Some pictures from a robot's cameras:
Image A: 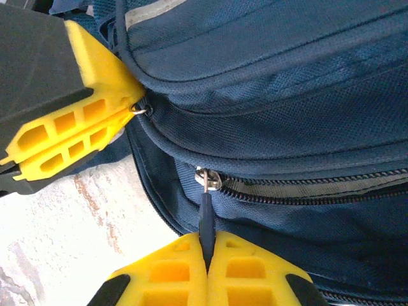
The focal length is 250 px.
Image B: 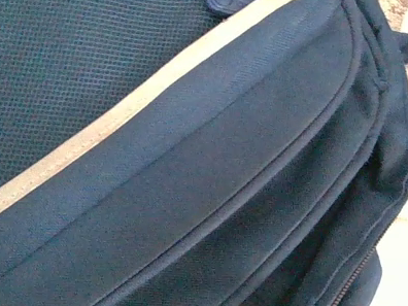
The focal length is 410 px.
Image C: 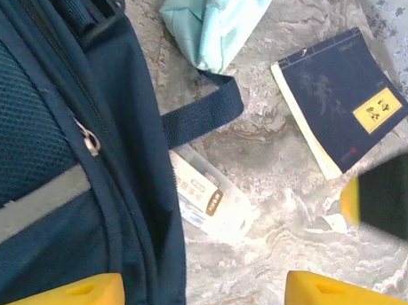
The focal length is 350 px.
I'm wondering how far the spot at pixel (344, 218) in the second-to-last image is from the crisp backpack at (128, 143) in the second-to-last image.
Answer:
4.1 in
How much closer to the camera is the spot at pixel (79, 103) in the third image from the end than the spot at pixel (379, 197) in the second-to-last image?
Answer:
3.9 in
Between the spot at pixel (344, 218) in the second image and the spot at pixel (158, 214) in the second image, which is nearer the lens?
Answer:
the spot at pixel (158, 214) in the second image
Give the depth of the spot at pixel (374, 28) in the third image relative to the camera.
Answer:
22.6 in
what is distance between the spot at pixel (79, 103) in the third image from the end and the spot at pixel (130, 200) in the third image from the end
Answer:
6.6 in
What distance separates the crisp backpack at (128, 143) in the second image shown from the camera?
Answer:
6.1 in
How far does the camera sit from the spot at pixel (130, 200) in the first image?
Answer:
9.3 in
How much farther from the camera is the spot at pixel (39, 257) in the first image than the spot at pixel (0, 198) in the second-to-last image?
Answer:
4.4 in
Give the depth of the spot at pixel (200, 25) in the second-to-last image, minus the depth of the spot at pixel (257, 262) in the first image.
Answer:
4.2 in
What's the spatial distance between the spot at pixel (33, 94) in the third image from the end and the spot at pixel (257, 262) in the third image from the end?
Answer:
3.3 in
